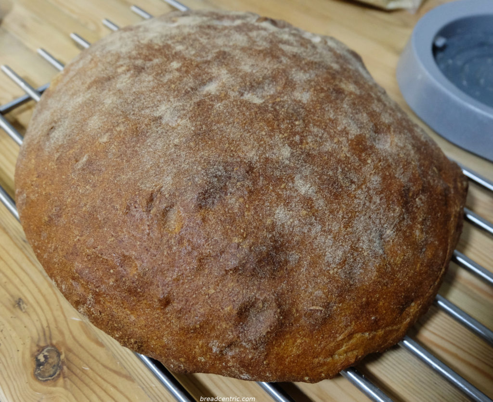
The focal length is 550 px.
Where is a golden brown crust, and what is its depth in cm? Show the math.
Location: (236, 198)
Opposite edges: (29, 133), (447, 264)
Span in the image = sqrt((447 - 29)**2 + (264 - 133)**2) = 438 px
Physical span ~ 24.0 cm
Depth = focal length * physical span / span in the image = 550 * 24.0 / 438 = 30.1 cm
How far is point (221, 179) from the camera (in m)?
0.29
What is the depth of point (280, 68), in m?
0.34
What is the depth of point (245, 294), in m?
0.28
